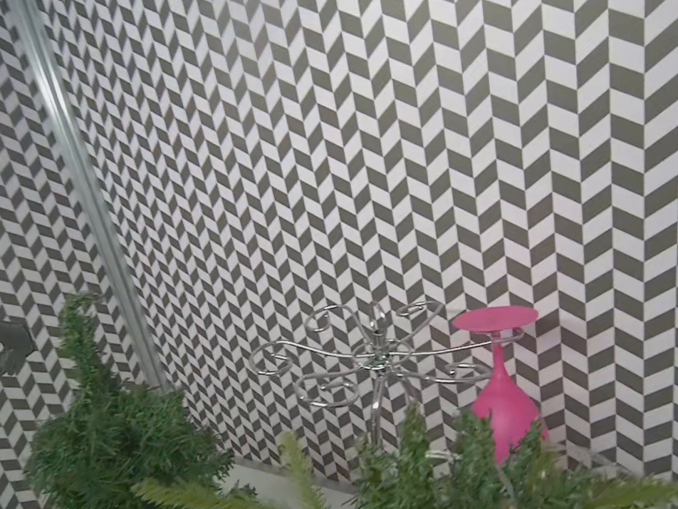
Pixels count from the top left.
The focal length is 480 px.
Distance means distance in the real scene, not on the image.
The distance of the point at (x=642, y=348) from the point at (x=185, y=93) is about 58 cm.
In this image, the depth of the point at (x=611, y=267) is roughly 49 cm.
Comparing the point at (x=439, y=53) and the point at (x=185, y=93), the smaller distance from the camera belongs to the point at (x=439, y=53).
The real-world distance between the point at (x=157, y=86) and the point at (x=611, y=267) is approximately 57 cm.
